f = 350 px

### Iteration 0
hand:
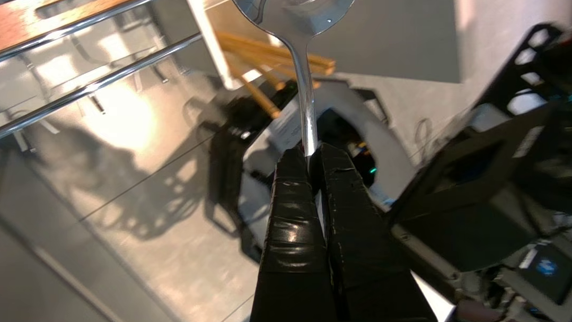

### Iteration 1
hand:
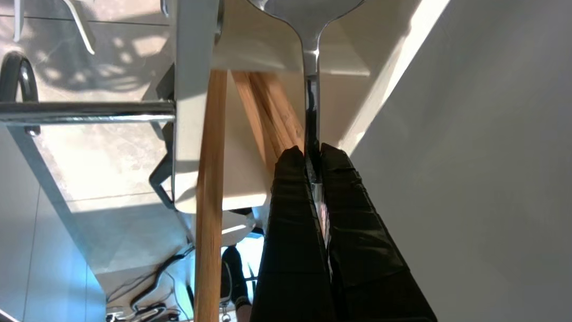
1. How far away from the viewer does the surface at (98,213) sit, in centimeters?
108.2 centimeters.
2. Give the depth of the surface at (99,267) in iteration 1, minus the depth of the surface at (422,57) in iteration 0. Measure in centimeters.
105.7 centimeters.
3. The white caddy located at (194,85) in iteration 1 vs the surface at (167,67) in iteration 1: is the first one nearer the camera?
Yes.
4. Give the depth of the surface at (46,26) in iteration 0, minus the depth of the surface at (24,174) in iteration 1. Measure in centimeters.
-43.0 centimeters.
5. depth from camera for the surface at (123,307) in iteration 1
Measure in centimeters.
168.0 centimeters.
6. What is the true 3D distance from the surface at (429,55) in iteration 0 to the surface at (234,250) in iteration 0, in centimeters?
97.3 centimeters.
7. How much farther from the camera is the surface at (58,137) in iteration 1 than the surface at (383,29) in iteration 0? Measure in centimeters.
51.9 centimeters.
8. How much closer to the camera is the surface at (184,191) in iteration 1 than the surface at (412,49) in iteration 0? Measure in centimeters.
12.9 centimeters.
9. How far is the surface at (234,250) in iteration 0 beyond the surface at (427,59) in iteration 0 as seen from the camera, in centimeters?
84.9 centimeters.
